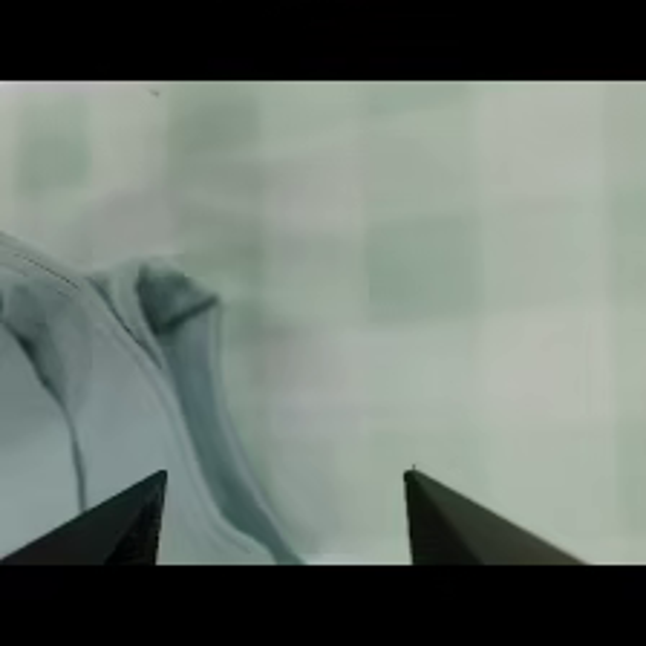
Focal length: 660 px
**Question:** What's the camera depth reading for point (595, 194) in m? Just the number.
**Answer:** 0.214

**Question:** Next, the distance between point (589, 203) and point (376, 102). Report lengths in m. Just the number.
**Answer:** 0.082

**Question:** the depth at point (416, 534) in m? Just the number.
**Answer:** 0.184

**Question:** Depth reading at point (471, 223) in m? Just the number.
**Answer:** 0.228

